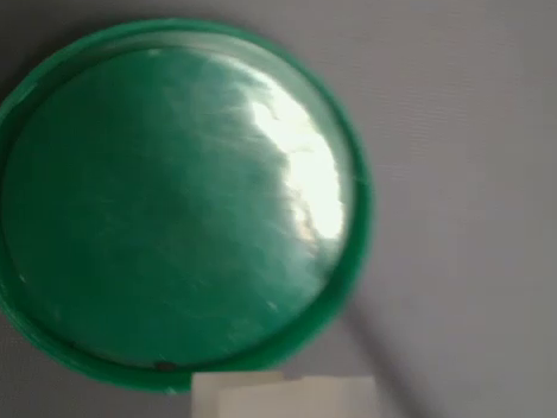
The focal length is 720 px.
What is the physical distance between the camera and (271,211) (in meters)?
0.166

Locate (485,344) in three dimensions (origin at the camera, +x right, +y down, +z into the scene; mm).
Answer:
(55, 36, 193)

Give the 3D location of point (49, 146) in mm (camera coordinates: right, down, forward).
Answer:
(-49, -13, 153)

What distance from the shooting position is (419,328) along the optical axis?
0.188 m

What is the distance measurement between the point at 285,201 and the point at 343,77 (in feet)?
0.100

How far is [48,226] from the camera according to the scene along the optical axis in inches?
6.26

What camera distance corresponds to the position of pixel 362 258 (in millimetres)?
173

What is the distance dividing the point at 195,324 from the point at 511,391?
90mm

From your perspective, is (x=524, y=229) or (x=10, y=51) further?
(x=524, y=229)

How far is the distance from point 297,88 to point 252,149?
0.054 ft

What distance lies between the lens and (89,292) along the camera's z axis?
16.6 centimetres

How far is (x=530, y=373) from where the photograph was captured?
0.651 feet

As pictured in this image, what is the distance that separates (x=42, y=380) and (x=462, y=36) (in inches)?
5.04

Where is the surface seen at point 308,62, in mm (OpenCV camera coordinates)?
(6, -32, 159)

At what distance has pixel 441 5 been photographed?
160 millimetres

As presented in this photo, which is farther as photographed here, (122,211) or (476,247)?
(476,247)

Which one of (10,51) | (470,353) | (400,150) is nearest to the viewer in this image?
(10,51)

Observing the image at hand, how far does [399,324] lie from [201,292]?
5.3 cm

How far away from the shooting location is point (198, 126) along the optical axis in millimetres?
156

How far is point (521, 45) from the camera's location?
0.166m

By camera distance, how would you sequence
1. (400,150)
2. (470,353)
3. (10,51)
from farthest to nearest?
(470,353) > (400,150) > (10,51)

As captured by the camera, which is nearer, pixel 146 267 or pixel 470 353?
pixel 146 267

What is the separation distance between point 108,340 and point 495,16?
116mm
